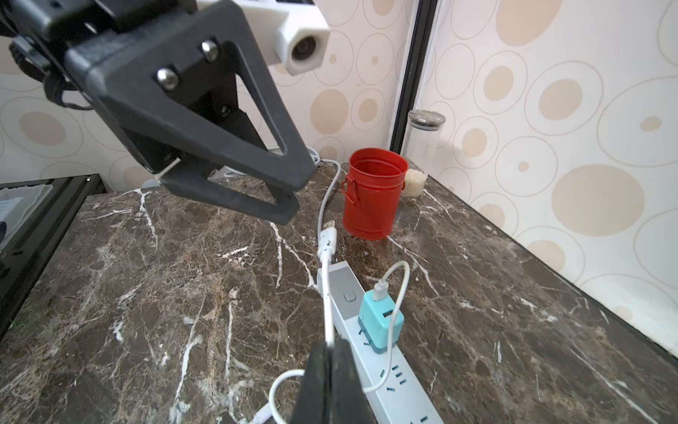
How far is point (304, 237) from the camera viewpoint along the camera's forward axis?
1.383 feet

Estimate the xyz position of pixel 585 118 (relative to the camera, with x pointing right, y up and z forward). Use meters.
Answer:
(0.377, 0.134, 0.400)

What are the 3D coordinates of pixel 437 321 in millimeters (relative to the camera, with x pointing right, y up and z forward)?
(124, -129, 326)

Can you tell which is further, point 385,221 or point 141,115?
point 385,221

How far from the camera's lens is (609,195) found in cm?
39.0

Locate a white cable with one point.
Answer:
(325, 296)

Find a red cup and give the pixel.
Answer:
[373,193]

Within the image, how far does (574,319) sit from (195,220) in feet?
1.91

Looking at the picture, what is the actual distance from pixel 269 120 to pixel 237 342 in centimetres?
25.5

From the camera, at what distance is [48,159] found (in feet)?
1.51

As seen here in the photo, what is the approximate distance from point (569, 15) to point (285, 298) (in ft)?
1.87

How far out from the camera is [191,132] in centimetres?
9.5

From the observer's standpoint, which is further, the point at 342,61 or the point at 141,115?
the point at 342,61

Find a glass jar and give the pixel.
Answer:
(424, 151)

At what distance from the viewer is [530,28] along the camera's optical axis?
43.8 cm

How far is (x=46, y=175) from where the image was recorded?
0.47 meters

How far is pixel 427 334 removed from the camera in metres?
0.31

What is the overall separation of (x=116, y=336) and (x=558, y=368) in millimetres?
498

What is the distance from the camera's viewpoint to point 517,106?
0.48m
